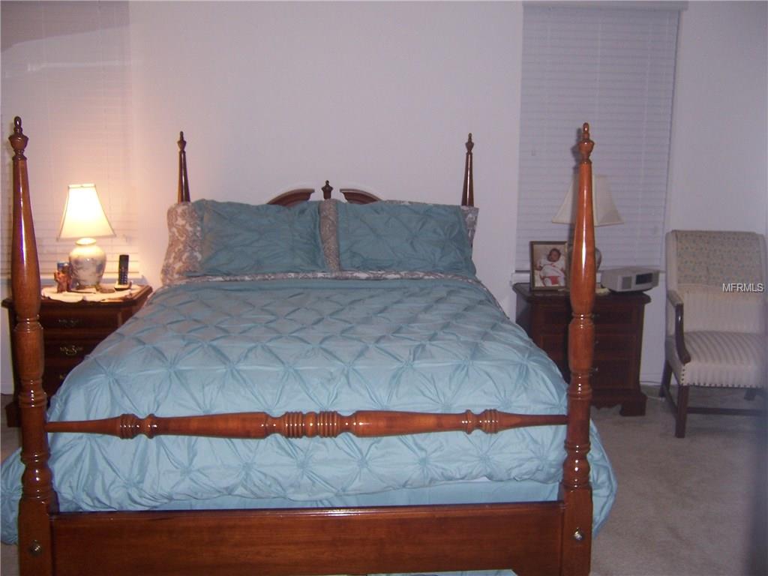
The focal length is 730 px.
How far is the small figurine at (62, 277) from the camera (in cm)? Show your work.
Endpoints: (61, 262), (63, 292)
True span ≈ 16.2 cm
Span in pixels = √((63 − 61)² + (292 − 262)²) = 30 px
Distance = focal length × true span ÷ span in pixels = 730 × 16.2 ÷ 30 = 394.2 cm
